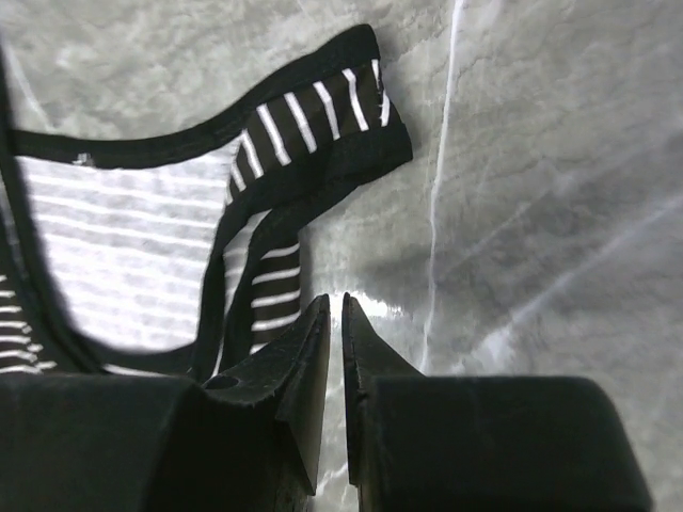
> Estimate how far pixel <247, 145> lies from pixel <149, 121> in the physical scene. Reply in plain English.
Pixel <247, 145> lies at a distance from pixel <149, 121> of about 0.058 m.
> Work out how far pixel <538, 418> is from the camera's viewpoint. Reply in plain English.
Along the camera's viewing axis, pixel <538, 418> is 0.032 m out.
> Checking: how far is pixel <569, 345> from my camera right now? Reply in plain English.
As far as I can tell, pixel <569, 345> is 0.155 m from the camera.
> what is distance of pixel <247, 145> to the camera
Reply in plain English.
The depth at pixel <247, 145> is 0.142 m.
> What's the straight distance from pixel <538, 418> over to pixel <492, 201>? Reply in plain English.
As the crow flies, pixel <538, 418> to pixel <492, 201> is 0.125 m.
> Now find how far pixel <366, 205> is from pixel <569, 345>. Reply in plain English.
In the real scene, pixel <569, 345> and pixel <366, 205> are separated by 0.092 m, point to point.
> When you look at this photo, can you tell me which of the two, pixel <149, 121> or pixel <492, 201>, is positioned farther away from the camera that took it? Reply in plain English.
Comparing pixel <492, 201> and pixel <149, 121>, the more distant object is pixel <149, 121>.
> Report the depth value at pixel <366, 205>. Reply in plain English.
In camera coordinates, pixel <366, 205> has a depth of 0.159 m.
